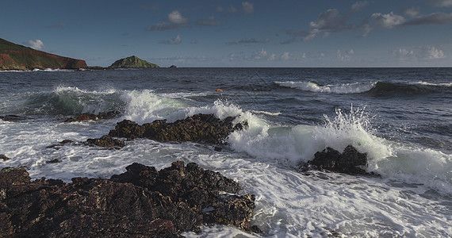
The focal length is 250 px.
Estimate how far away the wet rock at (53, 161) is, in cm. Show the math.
Opposite edges: (45, 162), (60, 160)
Actual span ≈ 36.9 cm
Span in pixels = √((60 - 45)² + (162 - 160)²) = 15 px
Depth = focal length × actual span / span in pixels = 250 × 36.9 / 15 = 615.0 cm
